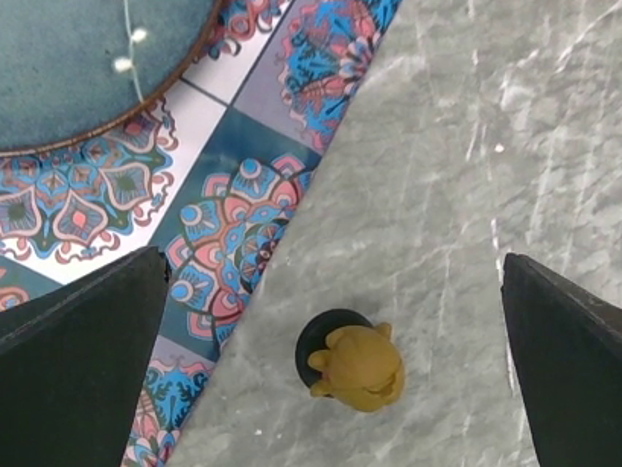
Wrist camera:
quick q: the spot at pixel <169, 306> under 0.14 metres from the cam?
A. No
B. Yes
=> A.
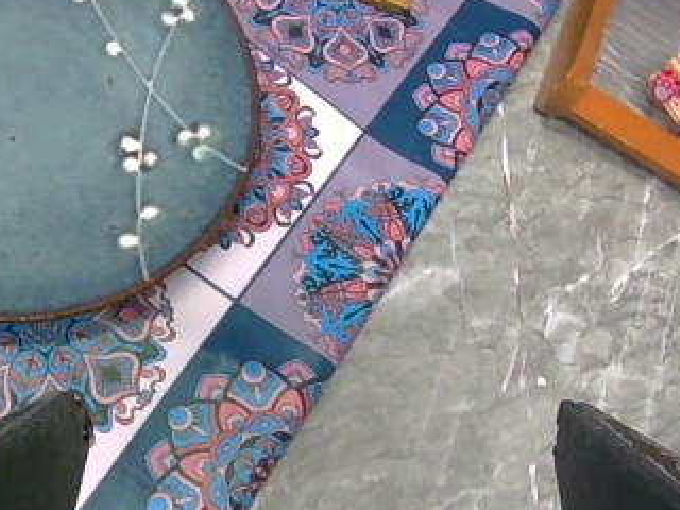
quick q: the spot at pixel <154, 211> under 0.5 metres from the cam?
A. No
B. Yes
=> B.
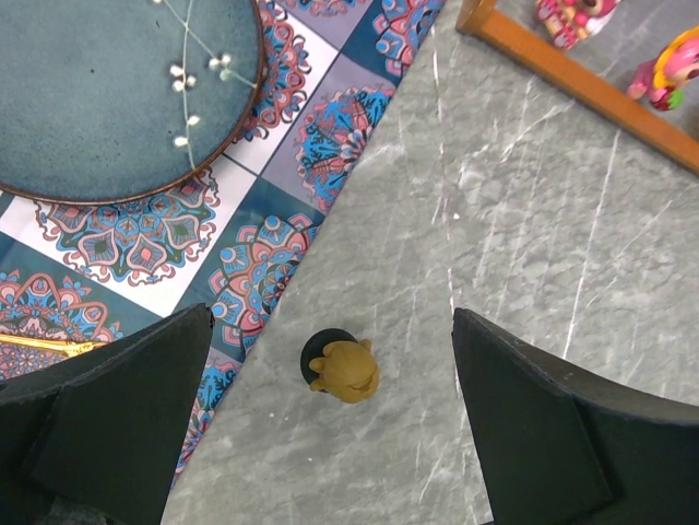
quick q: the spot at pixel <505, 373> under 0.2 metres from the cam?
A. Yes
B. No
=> A.
